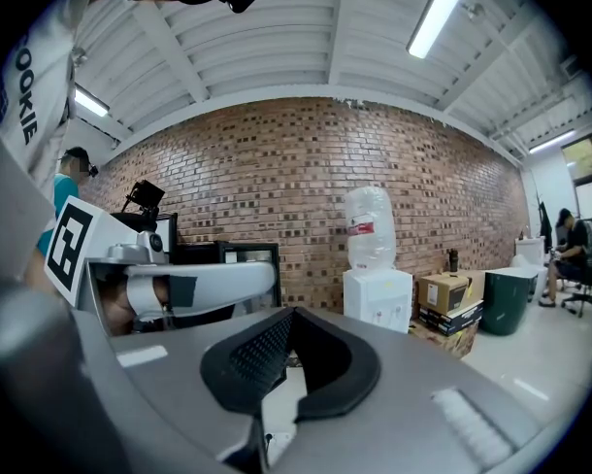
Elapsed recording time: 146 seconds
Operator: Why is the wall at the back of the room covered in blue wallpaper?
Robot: The back wall isn't covered in blue wallpaper; it is made of brownish-red bricks.
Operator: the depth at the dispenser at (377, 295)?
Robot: 0.604 m
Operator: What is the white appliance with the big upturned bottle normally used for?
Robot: Dispensing drinking water
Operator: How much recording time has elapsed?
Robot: The elapsed recording time is 146 seconds.
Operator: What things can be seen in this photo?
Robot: There is a brick wall, a water dispenser with a large bottle, cardboard boxes, a dark green bin, ceiling lights, people and a gripper.
